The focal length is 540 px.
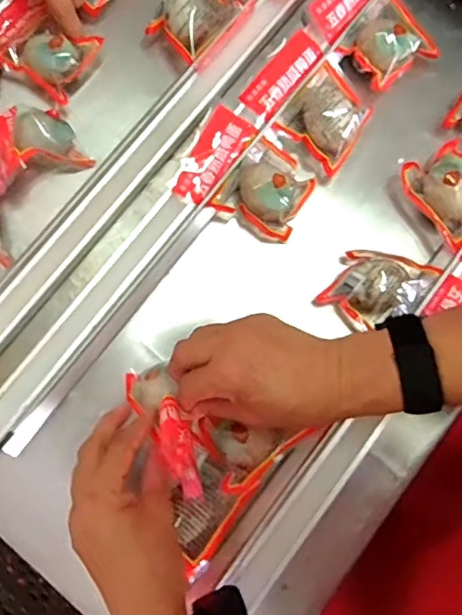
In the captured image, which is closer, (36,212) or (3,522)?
(3,522)

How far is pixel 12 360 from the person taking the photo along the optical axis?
49.0 cm

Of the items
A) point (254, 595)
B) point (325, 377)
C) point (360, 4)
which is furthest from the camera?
point (360, 4)

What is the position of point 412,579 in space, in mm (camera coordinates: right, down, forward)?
(162, 243, 533)

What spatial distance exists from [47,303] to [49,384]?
0.08 meters

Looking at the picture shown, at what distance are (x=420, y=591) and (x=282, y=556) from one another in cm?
13.3

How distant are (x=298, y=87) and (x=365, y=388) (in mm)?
287

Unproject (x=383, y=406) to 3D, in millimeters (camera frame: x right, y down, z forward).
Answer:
(97, 62, 367)

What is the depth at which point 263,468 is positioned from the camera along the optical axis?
17.92 inches

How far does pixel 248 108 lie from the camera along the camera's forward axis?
1.613ft

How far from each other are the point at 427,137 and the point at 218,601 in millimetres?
435

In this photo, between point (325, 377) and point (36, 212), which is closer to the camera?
point (325, 377)

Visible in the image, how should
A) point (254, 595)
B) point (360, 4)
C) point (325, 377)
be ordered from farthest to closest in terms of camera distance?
point (360, 4) → point (254, 595) → point (325, 377)

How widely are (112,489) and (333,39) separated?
43.4cm

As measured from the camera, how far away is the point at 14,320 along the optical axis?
481 mm

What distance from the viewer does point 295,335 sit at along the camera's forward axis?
0.39m

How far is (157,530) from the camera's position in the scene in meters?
0.38

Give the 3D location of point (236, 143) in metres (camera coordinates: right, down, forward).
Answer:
(0.005, -0.148, 0.480)

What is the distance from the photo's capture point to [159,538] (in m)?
0.38

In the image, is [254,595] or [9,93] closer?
[254,595]

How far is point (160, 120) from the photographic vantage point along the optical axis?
497 mm

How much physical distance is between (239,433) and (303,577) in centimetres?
14.1

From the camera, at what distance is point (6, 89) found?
20.54 inches
